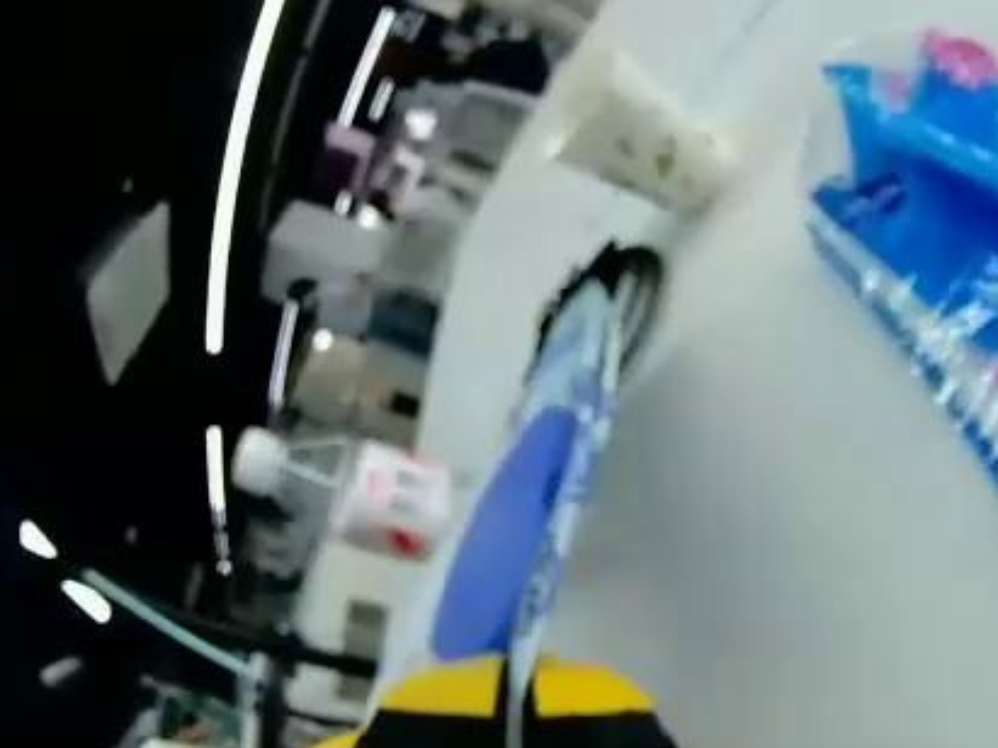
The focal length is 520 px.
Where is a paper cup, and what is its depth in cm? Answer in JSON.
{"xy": [632, 134], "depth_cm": 20.5}
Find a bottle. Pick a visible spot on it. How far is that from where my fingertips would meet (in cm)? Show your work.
Where the fingertips would meet: pixel (552, 642), depth ~ 12.8 cm
Bottle: pixel (382, 499), depth ~ 25.4 cm
Forward = object depth - fingertip depth = 25.4 - 12.8 = 12.6 cm
Right of the fingertips ~ -7.6 cm
Down from the fingertips ~ -2.1 cm
Distance = sqrt(forward**2 + right**2 + down**2) = sqrt(12.6**2 + (-7.6)**2 + (-2.1)**2) = 14.9 cm
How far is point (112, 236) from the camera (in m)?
2.23
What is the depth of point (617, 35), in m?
0.49
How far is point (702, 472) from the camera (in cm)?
19.0
